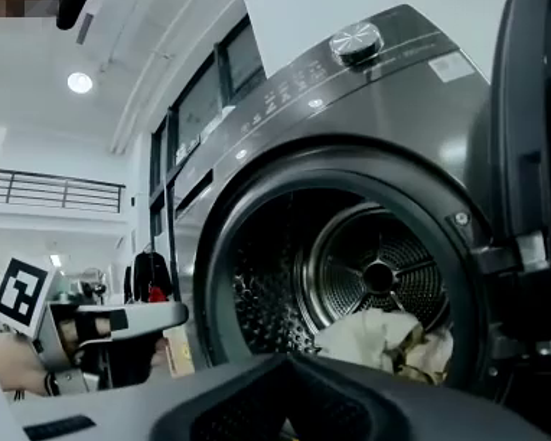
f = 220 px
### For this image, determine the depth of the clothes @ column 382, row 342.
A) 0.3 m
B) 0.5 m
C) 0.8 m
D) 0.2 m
A

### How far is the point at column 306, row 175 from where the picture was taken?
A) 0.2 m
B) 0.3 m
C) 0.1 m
B

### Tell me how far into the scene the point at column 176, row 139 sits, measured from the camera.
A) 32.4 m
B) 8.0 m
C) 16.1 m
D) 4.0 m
D

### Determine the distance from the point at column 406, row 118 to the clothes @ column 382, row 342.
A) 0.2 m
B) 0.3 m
B

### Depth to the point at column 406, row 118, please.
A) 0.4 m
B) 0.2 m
B

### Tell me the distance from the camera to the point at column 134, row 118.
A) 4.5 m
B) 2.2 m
A

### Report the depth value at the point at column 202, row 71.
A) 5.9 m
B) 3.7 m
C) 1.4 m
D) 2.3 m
B

